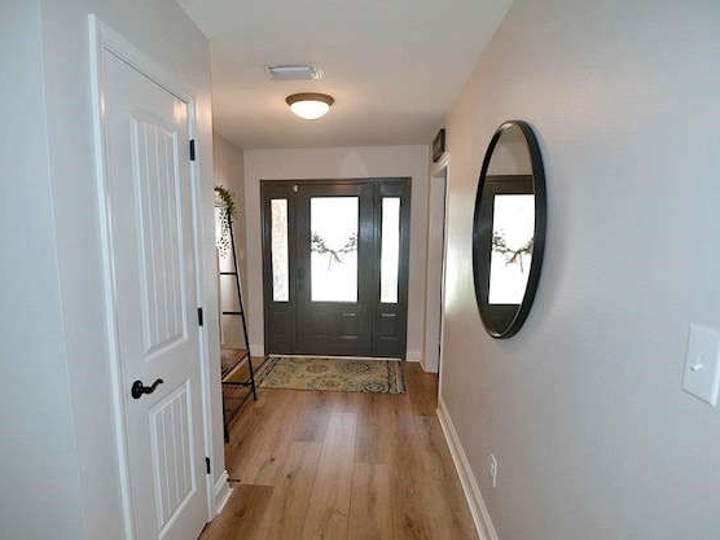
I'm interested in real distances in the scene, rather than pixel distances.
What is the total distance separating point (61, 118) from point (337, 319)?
3.45m

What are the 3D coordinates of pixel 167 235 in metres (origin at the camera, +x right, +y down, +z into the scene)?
(-0.81, -0.15, 1.42)

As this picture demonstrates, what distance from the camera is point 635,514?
0.75m

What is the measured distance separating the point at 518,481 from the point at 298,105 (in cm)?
250

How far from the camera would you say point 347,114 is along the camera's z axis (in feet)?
9.37

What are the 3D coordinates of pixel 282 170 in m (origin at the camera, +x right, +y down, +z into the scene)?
(-0.91, -1.18, 4.02)

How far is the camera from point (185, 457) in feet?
5.20

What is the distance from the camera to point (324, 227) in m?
4.02

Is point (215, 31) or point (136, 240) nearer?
point (136, 240)

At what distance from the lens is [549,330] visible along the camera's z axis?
114 cm

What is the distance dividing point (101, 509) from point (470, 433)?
1.75 m

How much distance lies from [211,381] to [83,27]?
1547 millimetres

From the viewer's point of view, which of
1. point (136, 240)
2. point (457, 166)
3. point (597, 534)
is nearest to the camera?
point (597, 534)

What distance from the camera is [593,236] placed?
0.91 meters

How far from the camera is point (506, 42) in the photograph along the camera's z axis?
1.54 meters

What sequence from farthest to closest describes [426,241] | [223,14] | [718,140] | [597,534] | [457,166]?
1. [426,241]
2. [457,166]
3. [223,14]
4. [597,534]
5. [718,140]

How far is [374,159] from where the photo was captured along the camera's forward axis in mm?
3902

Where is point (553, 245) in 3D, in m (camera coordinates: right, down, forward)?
(0.64, -0.08, 1.13)

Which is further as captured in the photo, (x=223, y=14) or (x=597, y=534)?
(x=223, y=14)

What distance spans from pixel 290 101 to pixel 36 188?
1883 mm

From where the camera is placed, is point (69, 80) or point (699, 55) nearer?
point (699, 55)

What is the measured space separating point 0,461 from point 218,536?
3.56 ft

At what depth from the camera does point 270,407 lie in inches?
118
